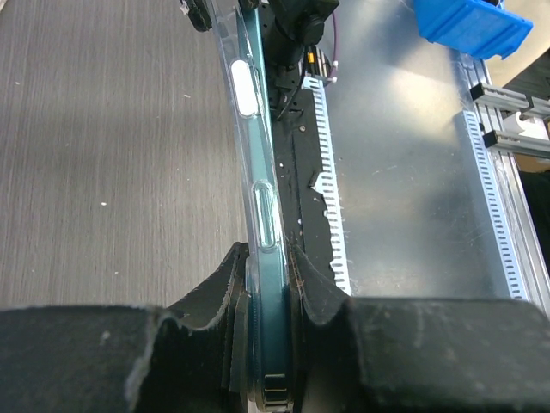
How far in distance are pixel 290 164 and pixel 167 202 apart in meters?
0.18

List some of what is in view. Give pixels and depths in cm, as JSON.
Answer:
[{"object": "phone case", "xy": [258, 189], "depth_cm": 9.9}]

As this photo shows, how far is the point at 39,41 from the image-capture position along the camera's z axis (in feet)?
1.34

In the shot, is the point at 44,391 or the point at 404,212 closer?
the point at 44,391

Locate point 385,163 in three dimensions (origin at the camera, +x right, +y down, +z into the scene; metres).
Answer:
(0.185, -0.075, 0.569)

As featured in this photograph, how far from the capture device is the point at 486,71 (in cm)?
78.0

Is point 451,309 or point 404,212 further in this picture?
point 404,212

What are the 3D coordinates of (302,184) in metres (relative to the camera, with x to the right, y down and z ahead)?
(0.039, -0.035, 0.492)

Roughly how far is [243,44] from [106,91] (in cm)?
38.7

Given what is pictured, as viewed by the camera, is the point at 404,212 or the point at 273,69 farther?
the point at 404,212

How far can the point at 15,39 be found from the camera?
0.40 m

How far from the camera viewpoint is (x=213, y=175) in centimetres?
44.6

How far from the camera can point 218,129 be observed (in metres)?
0.47

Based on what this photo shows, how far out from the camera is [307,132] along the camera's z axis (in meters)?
0.52

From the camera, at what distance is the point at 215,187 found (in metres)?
0.44

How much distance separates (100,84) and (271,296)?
17.15 inches

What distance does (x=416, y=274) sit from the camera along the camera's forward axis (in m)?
0.53

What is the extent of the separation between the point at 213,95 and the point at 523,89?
9.709ft
